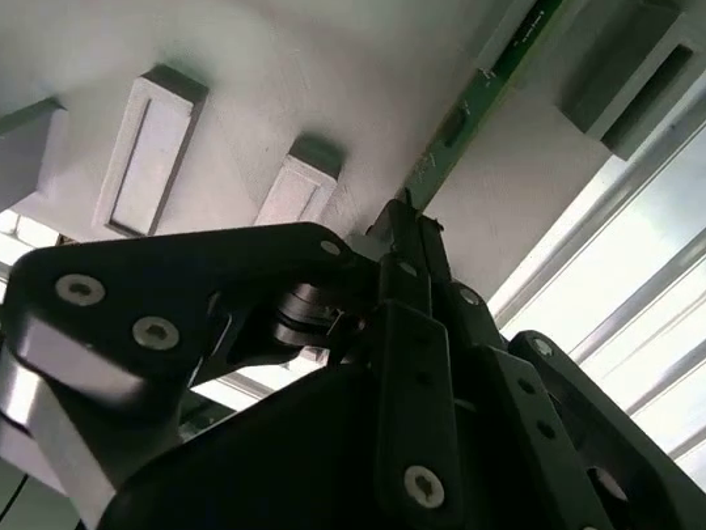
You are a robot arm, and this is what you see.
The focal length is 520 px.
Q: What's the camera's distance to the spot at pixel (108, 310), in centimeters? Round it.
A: Close to 7cm.
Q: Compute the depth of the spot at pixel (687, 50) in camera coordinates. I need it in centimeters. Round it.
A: It's about 12cm away.
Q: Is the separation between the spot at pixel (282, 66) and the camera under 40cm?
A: yes
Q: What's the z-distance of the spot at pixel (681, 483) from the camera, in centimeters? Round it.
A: 9cm, roughly.
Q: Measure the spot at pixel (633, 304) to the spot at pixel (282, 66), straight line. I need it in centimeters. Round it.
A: Just about 16cm.
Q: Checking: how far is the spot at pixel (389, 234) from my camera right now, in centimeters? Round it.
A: The spot at pixel (389, 234) sits about 15cm away.
